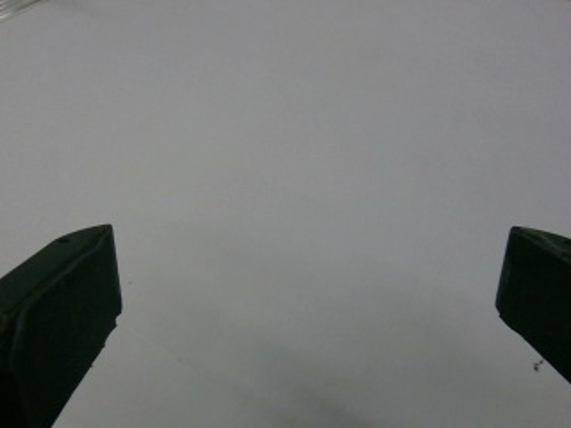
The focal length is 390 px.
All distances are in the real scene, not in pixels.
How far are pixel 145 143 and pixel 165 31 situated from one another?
138 millimetres

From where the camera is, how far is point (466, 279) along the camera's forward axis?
0.166 meters

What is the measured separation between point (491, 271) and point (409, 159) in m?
0.073

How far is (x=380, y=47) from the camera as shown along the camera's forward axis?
0.285 meters

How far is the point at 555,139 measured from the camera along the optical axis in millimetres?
219

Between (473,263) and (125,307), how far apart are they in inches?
5.91

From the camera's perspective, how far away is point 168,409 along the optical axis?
0.135 metres

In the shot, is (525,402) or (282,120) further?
(282,120)

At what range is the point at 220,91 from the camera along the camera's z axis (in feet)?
0.835

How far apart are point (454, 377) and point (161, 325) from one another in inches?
4.43

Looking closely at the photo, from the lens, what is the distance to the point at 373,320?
155 mm

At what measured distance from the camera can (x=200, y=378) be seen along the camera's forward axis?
14.2 centimetres

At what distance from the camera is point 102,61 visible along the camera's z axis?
283 mm

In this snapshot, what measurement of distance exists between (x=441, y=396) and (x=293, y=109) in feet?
0.568

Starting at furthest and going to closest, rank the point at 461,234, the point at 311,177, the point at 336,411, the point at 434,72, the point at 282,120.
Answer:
the point at 434,72
the point at 282,120
the point at 311,177
the point at 461,234
the point at 336,411

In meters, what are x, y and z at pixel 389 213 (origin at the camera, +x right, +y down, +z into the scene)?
(0.050, 0.000, 0.189)

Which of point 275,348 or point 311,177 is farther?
point 311,177

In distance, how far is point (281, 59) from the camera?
278mm

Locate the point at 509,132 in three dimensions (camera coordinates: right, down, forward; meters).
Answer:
(0.127, -0.046, 0.224)

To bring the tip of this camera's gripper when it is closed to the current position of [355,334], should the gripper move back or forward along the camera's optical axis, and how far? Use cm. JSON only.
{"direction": "forward", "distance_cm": 3.9}

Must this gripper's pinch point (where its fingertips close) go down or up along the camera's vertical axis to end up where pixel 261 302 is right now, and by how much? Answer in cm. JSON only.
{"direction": "down", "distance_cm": 3.0}

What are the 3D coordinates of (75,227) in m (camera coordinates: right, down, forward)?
(-0.103, 0.007, 0.186)

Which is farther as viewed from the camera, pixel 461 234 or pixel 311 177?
pixel 311 177

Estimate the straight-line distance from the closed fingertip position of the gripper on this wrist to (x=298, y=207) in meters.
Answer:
0.080

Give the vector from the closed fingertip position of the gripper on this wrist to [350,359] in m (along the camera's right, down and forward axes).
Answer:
(0.019, 0.048, 0.033)

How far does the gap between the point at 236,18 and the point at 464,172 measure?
22.7 cm

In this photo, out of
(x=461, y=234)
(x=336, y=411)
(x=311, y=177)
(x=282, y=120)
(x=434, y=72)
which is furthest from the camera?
(x=434, y=72)
